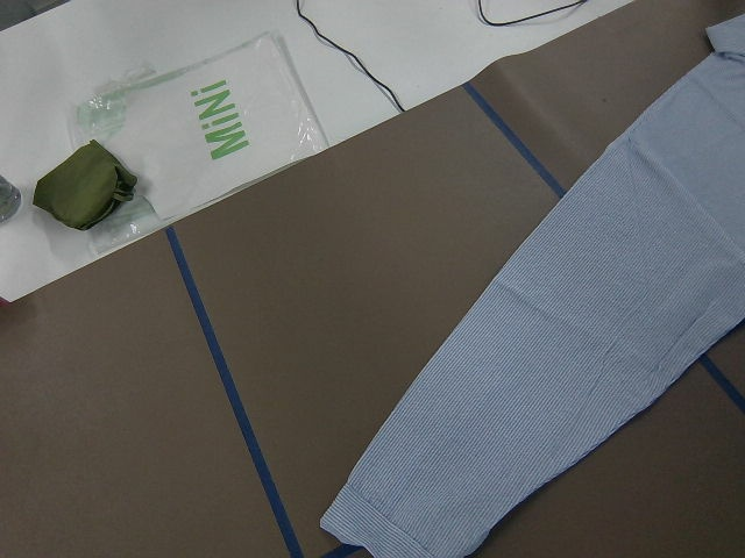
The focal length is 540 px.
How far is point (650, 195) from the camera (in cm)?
57.2
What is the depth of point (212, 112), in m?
0.846
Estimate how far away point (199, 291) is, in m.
0.588
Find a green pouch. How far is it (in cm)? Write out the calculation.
Pixel: (91, 183)
Edge pixels: (53, 214), (119, 163)
Apparent size = sqrt((119 - 53)**2 + (214 - 163)**2) = 83 px
Physical size ~ 11.3 cm
Distance = focal length * physical size / apparent size = 540 * 11.3 / 83 = 73.5 cm
